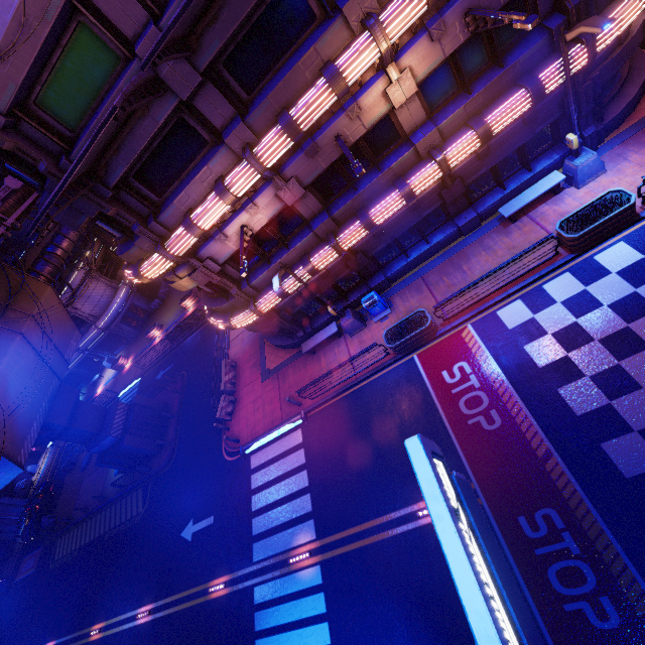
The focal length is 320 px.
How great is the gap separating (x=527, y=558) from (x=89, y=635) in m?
25.6

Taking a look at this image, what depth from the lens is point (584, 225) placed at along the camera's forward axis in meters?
11.5

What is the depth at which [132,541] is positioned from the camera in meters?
21.3

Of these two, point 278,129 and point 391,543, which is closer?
point 278,129

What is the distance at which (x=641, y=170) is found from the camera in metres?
11.8

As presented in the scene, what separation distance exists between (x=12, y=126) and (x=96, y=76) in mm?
3033

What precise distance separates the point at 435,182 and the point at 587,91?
18.7 feet

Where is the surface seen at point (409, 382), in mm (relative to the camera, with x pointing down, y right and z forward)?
(2596, 3774, 13961)

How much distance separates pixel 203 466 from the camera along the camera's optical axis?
66.6 feet

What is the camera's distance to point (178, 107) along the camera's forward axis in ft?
34.1

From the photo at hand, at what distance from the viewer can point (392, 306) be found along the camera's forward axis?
642 inches

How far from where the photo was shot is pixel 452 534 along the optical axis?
421cm

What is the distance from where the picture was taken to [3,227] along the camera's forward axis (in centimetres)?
1733

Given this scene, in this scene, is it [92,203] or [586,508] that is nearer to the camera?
[586,508]

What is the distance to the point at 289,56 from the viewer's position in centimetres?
1005

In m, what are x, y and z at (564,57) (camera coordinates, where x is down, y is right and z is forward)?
(-8.20, 7.52, 10.00)

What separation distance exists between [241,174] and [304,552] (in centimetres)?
1492

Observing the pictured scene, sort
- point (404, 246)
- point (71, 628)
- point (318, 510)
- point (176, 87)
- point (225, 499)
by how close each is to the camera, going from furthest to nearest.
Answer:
point (71, 628) → point (225, 499) → point (404, 246) → point (318, 510) → point (176, 87)

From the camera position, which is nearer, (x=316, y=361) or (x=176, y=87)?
(x=176, y=87)

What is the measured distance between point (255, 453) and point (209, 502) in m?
4.13

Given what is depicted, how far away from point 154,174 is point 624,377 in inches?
667

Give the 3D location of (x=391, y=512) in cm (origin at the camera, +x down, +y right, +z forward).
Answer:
(705, 256, 1197)

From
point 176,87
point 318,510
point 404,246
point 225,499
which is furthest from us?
point 225,499
